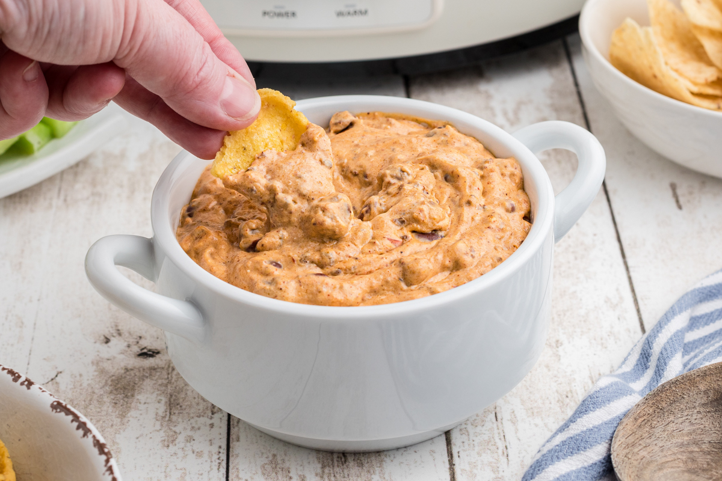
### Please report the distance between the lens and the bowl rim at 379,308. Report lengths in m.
Depth: 0.311 metres.

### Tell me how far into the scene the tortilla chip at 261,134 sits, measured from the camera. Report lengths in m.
0.359 metres or so.

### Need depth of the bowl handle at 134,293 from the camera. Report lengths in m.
About 0.325 metres from the camera.

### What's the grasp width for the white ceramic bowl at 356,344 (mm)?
About 112 millimetres across.

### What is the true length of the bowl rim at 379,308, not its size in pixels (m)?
0.117 metres or so.

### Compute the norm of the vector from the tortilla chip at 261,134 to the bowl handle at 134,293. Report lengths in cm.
The distance is about 6.8 centimetres.

